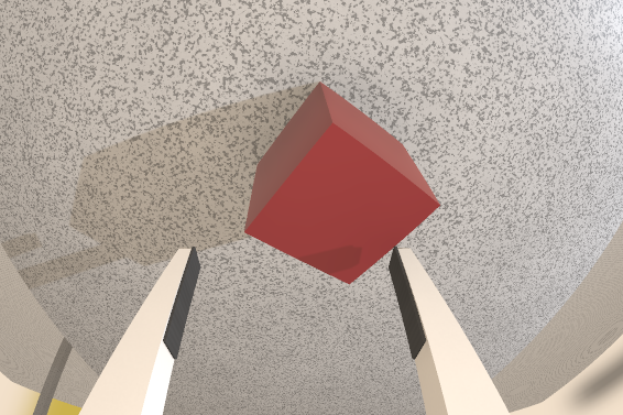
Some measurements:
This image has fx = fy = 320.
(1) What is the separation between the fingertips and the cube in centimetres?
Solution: 3 cm.
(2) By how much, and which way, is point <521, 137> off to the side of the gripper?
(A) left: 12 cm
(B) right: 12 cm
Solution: (B)
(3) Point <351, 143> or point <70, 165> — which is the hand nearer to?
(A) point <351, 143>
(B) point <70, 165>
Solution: (A)
